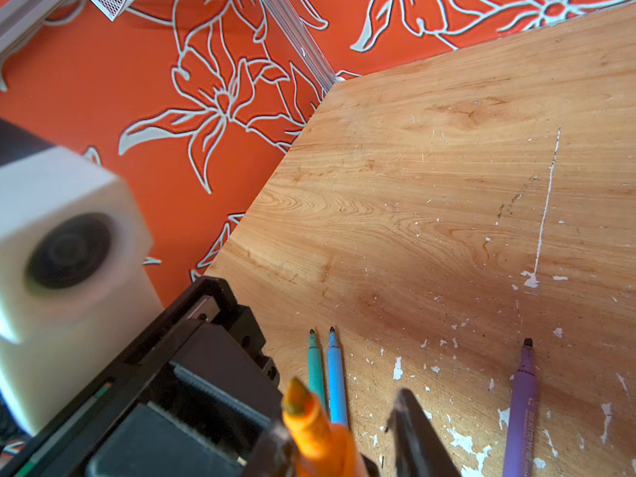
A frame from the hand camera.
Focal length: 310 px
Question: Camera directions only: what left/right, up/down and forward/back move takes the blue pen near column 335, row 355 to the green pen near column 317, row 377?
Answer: 19 mm left; 21 mm down; 0 mm back

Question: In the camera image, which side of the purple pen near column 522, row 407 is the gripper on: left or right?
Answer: Left

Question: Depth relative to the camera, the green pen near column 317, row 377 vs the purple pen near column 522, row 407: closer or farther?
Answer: Farther

